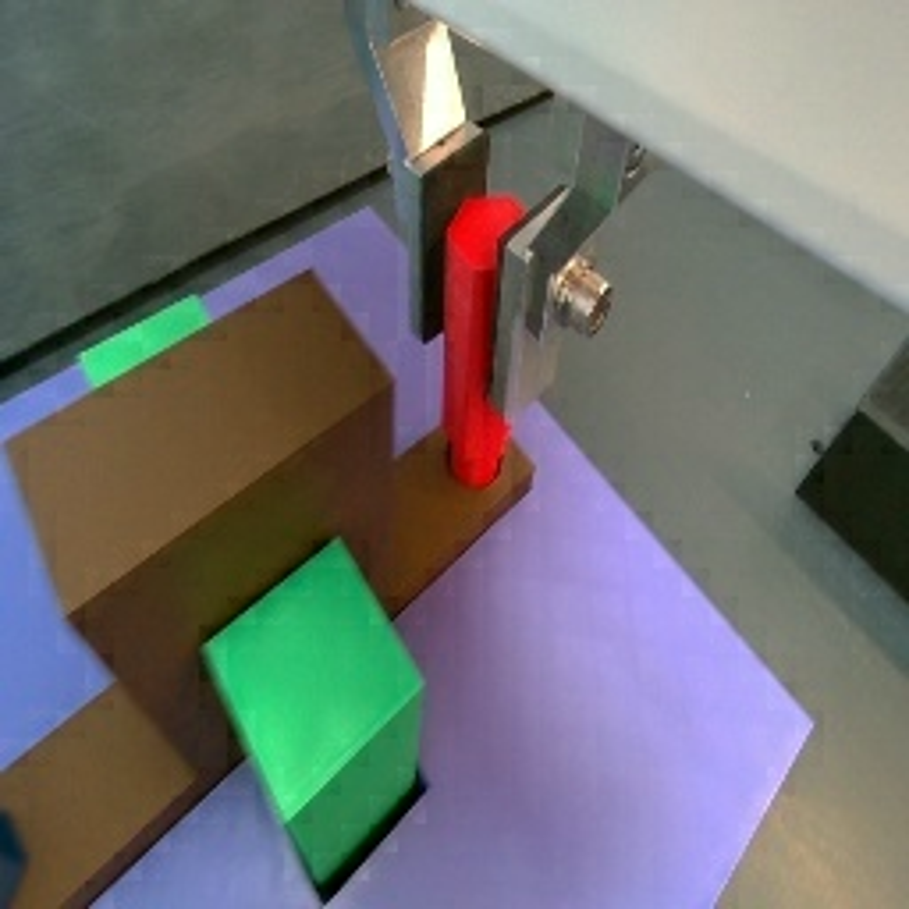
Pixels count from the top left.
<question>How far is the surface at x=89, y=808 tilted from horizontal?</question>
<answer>3°</answer>
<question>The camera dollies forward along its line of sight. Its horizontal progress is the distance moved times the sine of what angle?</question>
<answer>38°</answer>
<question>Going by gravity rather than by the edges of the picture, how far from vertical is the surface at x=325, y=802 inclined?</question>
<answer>3°</answer>
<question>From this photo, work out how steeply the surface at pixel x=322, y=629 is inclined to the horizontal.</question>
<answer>0°</answer>
